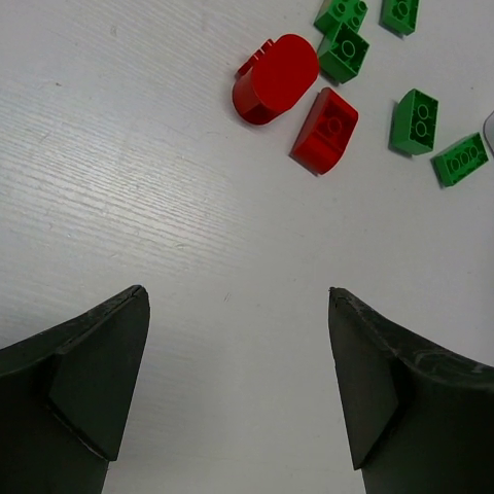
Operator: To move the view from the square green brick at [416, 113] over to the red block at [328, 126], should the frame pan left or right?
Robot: left
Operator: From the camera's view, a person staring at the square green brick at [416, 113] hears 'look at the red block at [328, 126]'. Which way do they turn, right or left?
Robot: left
